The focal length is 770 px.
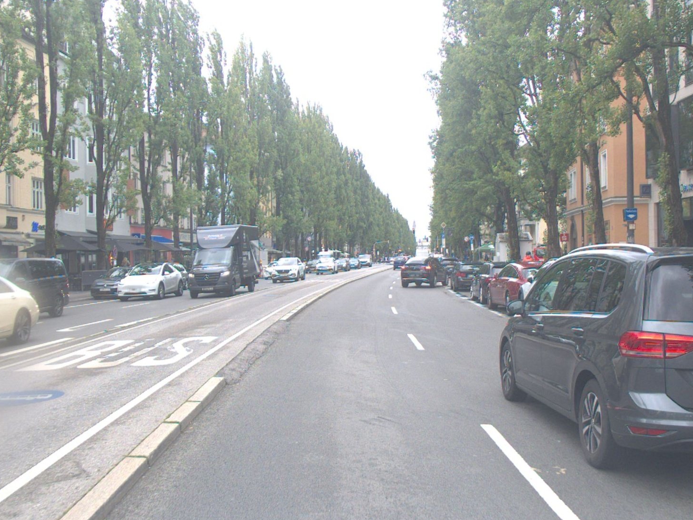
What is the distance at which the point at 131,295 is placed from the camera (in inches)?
1349

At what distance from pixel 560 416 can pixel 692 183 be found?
32.0 metres

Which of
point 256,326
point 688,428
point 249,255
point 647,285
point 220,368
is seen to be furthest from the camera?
point 249,255

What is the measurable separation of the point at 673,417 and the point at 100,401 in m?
5.67

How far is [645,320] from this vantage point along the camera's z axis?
5.15 metres

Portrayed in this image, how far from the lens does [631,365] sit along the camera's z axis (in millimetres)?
5209

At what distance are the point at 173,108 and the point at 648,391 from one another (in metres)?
53.7

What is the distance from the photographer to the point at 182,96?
6296 centimetres

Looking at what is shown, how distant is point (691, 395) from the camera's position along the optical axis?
4882mm

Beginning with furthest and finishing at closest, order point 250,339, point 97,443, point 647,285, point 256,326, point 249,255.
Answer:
point 249,255, point 256,326, point 250,339, point 97,443, point 647,285

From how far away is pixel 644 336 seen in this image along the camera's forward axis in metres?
5.21

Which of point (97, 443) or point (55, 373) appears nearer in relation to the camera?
point (97, 443)

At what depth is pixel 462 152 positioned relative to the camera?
179ft

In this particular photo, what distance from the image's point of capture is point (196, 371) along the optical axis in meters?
9.99

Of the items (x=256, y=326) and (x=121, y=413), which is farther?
(x=256, y=326)

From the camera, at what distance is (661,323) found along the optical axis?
505cm

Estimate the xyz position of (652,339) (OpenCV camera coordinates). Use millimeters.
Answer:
(2035, 506, 5128)

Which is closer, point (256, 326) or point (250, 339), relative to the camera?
point (250, 339)

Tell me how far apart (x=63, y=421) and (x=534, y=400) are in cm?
471

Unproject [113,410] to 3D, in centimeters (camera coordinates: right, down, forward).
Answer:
(-228, 140, 752)

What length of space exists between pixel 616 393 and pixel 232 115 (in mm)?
74394

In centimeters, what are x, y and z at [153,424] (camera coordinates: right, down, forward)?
(-169, 137, 670)

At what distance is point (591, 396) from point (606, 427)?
33 cm
